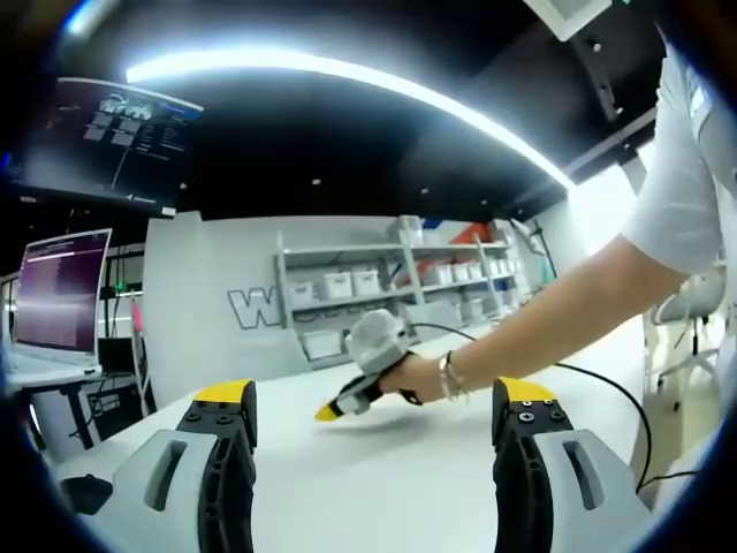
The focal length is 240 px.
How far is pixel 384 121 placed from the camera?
214.5 cm

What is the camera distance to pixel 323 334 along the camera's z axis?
2528 mm

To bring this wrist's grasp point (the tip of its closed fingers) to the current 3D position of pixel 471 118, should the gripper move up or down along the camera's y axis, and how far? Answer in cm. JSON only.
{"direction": "up", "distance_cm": 153.4}

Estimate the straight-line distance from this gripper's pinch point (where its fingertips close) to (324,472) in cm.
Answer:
16.9

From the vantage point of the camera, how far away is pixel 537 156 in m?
2.440

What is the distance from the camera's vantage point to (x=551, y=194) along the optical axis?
387.1 cm

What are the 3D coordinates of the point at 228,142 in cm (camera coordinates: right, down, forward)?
(-139.6, -131.1, 178.8)

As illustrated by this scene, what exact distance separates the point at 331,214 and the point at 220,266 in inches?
66.45

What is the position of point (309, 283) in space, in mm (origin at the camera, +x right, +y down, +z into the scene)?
(-667, 59, 2492)

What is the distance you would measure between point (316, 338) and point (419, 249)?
68.34 inches

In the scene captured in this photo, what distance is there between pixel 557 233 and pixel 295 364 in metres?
5.329

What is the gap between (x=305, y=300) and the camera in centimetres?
242.0

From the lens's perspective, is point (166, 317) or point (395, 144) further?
point (395, 144)

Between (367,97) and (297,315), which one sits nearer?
(367,97)

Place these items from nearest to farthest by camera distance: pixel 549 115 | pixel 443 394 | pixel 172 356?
1. pixel 443 394
2. pixel 172 356
3. pixel 549 115

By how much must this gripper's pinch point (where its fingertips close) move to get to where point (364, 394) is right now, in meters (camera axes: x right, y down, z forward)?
(-0.009, 0.106, 0.179)

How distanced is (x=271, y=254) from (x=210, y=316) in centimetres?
107.1

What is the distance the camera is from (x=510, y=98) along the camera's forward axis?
1.916 meters

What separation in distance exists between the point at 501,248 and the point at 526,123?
94.39 inches

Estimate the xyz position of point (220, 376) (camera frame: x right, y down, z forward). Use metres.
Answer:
(-1.603, 1.027, 2.054)

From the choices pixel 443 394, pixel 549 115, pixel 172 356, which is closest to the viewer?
pixel 443 394

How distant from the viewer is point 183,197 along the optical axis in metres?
2.080

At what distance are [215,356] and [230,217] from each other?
171.4 cm

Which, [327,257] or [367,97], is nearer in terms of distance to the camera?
[367,97]

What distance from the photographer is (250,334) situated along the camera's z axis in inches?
95.36

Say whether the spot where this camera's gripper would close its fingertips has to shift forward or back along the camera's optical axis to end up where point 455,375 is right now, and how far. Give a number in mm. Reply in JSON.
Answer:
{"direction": "forward", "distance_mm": 143}

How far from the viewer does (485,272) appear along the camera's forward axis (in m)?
3.543
